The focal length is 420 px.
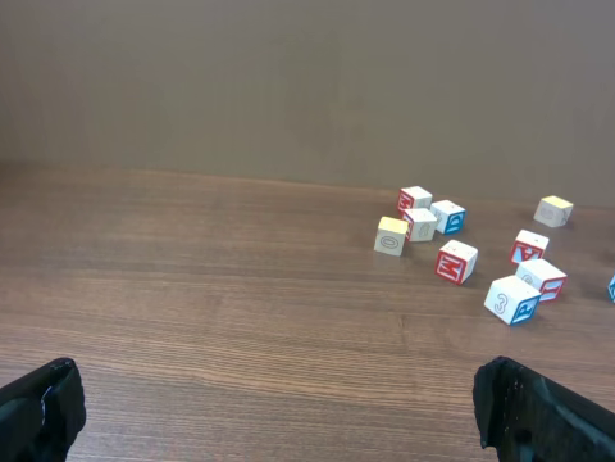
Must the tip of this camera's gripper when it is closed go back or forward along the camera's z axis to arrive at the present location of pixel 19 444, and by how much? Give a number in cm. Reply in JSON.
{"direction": "back", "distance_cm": 2.4}

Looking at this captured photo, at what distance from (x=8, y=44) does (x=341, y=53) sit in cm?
45.0

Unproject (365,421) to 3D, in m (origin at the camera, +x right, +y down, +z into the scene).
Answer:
(0.039, 0.129, 0.283)

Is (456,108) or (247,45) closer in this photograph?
(247,45)

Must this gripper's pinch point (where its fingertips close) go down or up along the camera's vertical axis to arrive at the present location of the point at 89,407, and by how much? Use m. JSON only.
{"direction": "down", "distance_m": 0.084}

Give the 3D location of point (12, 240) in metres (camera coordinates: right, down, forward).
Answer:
(-0.319, 0.010, 0.429)

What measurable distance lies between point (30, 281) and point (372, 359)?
0.318 meters

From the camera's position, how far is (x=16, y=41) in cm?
53.8

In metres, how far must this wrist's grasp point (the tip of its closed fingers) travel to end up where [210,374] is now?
0.231

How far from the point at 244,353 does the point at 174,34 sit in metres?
0.424

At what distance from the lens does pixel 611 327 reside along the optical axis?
394 mm

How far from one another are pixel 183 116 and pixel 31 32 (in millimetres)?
224

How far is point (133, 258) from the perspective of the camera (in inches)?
16.57

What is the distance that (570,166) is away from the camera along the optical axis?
60.4 cm

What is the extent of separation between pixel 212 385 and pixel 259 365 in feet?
0.128

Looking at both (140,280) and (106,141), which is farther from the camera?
(106,141)

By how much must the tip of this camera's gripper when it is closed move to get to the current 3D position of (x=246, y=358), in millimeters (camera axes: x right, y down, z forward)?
(-42, 65, 226)

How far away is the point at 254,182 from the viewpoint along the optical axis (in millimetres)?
611

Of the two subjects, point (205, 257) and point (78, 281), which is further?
point (205, 257)

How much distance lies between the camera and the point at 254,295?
0.387 meters

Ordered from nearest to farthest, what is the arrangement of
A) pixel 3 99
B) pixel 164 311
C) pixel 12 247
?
pixel 164 311 < pixel 12 247 < pixel 3 99

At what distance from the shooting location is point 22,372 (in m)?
0.287

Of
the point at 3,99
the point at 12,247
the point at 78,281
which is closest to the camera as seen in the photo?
the point at 78,281

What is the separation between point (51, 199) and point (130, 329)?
286 mm

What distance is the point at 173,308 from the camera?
0.361m

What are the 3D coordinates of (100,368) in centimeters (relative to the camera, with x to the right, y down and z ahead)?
(-15.3, 10.2, 29.7)

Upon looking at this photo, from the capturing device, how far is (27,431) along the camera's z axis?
0.239 feet
